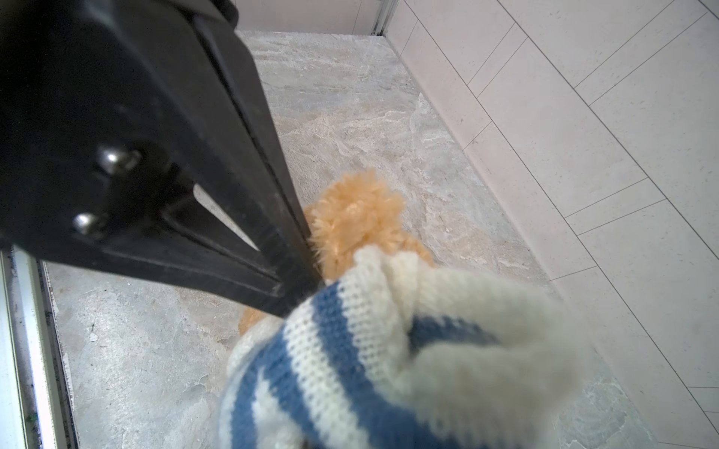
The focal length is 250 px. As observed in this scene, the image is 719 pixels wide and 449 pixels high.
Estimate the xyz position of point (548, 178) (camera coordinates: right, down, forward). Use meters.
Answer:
(0.393, -0.115, 0.491)

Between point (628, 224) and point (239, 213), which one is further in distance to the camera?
point (628, 224)

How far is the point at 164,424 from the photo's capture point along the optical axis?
0.250 meters

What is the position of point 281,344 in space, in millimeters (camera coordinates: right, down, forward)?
(-15, 23, 60)

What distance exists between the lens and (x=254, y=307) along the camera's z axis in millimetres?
80

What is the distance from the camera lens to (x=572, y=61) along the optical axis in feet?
1.375

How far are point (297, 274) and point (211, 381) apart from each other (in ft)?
0.906

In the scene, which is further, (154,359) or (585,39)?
(585,39)

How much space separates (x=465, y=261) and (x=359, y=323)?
456 mm

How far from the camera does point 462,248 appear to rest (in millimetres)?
470

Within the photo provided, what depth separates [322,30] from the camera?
64.9cm

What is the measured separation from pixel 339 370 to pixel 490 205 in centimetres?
58.6

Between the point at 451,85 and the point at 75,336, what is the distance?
75.8 centimetres

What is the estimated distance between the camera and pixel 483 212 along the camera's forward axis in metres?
0.528

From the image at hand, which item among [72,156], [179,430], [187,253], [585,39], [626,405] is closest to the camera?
[72,156]

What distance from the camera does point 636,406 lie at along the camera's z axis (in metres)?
0.464

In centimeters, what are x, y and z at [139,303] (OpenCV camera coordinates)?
(-23.0, 6.3, 28.1)

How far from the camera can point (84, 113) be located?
0.045 meters

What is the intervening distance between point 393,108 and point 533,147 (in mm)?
292

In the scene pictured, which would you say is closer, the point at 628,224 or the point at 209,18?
the point at 209,18

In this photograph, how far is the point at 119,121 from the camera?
0.152ft

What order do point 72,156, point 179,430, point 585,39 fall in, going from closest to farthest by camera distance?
point 72,156 → point 179,430 → point 585,39

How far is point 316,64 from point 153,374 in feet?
1.865
